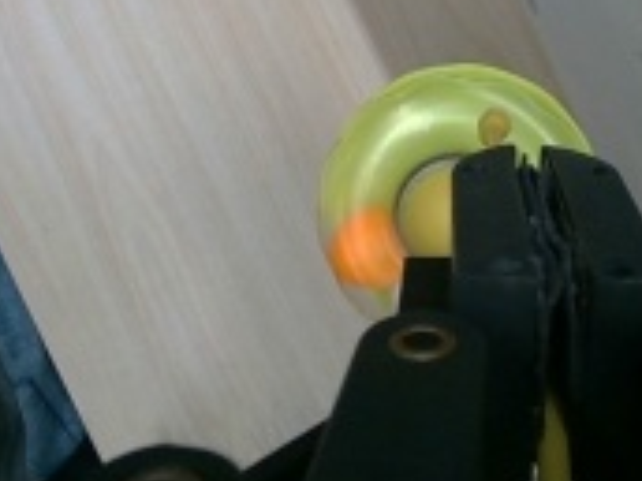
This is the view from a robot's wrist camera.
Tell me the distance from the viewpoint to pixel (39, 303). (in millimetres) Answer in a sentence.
The z-distance from the camera to pixel (39, 303) is 430 mm.
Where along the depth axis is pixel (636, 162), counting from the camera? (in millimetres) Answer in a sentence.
The distance between the lens and pixel (636, 162) is 330 mm.
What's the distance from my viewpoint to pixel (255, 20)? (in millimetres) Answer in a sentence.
Looking through the camera, pixel (255, 20) is about 409 mm away.
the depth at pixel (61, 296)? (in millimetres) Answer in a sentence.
Along the camera's viewing axis, pixel (61, 296) is 428 mm out.
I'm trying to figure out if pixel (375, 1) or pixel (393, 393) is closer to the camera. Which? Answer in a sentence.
Looking at pixel (375, 1) and pixel (393, 393), the camera sits closer to pixel (393, 393).
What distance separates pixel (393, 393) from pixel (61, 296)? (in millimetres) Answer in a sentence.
distance from pixel (393, 393) to pixel (61, 296) is roughly 384 mm
